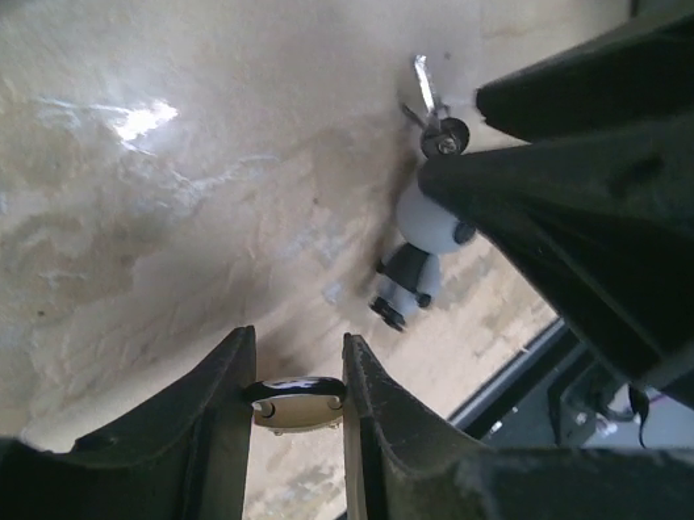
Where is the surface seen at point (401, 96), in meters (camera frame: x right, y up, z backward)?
(0.017, 0.052, -0.162)

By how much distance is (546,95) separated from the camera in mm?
136

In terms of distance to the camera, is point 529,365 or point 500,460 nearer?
point 500,460

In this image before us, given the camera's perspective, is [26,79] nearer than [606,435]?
Yes

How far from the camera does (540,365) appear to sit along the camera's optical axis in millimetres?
313

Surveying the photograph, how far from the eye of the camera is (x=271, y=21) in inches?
4.99

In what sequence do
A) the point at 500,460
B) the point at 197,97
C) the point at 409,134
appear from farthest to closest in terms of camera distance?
the point at 409,134
the point at 197,97
the point at 500,460

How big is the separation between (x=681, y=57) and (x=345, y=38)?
3.14 inches

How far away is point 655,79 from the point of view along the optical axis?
113 mm

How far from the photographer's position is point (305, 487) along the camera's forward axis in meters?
0.217

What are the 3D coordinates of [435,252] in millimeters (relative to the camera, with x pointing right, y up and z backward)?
(30, 2, -173)

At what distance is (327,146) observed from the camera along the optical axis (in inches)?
6.01

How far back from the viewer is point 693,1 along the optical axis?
0.105 meters

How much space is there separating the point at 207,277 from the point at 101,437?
0.075 m

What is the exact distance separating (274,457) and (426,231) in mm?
105

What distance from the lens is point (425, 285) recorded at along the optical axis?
175 millimetres

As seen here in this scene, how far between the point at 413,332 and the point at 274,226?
0.092 meters

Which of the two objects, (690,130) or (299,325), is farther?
(299,325)

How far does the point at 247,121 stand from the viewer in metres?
0.134

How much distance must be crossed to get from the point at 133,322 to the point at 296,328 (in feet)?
0.185

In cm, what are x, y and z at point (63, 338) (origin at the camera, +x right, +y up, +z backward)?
(-7.2, -2.0, -12.7)

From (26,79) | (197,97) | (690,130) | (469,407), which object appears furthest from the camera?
(469,407)

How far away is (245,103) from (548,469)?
0.119 meters
